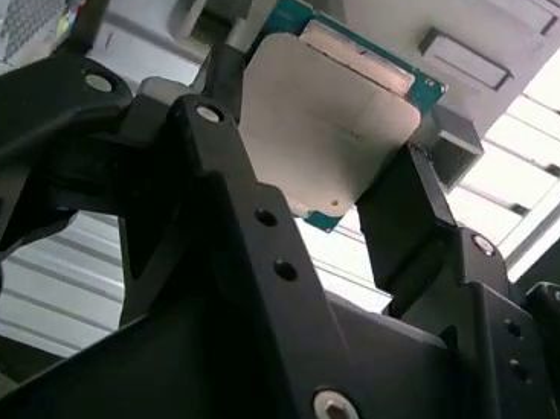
Q: Does the gap between the lens and the spot at (203, 83) exceed 20 centimetres? Write 1 for yes and 0 for no.
A: 0
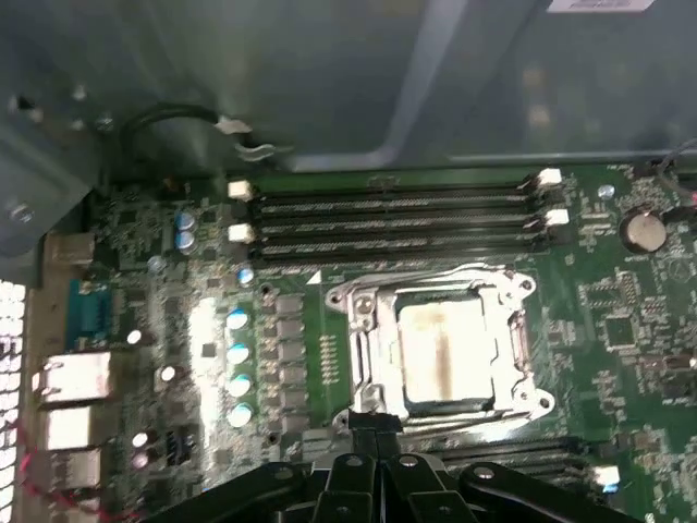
Q: Does the gap between the lens and the spot at (625, 457) exceed 40 centimetres? Write 1 for yes and 0 for no.
A: 0
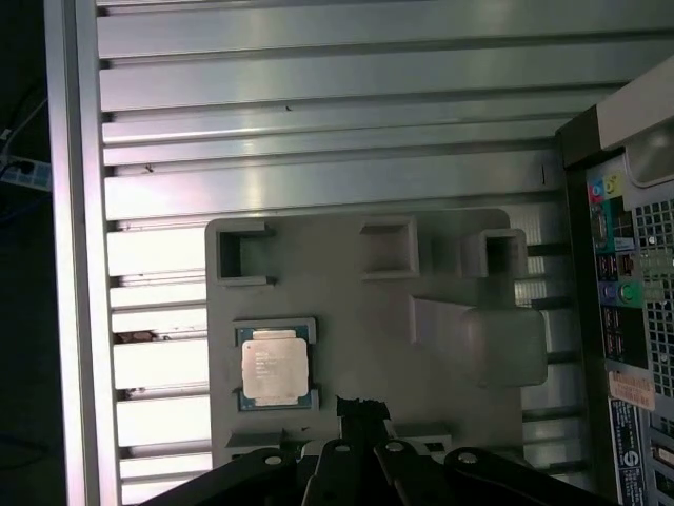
Q: Does the gap between the lens and the spot at (173, 385) exceed 20 centimetres? Write 1 for yes and 0 for no.
A: 1
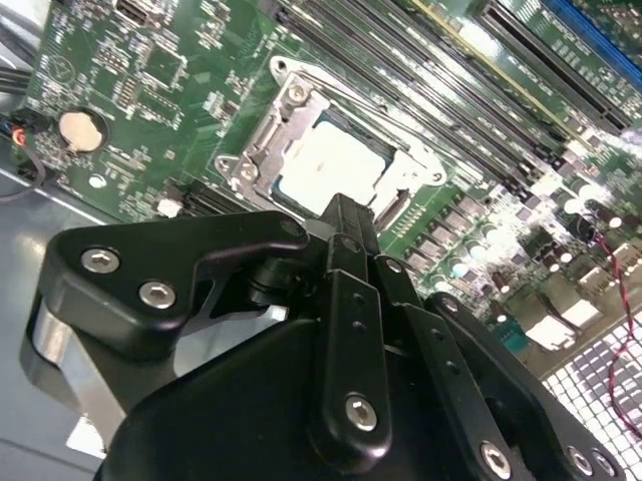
Q: Does the gap between the lens and the spot at (568, 423) exceed 5 centimetres? Write 1 for yes and 0 for no.
A: 1
